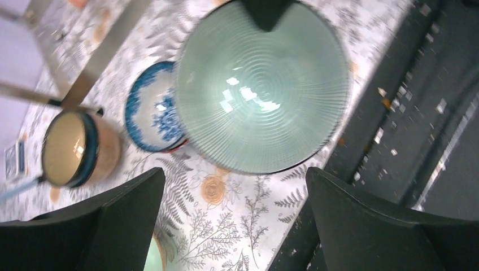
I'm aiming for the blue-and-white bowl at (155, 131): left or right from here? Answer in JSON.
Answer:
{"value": "left"}
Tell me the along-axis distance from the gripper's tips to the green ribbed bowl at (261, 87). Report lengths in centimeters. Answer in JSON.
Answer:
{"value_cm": 6.8}
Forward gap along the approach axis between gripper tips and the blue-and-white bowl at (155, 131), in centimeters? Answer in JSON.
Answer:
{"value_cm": 14.7}
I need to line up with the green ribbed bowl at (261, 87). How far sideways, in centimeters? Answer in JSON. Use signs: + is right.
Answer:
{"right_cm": 1.8}
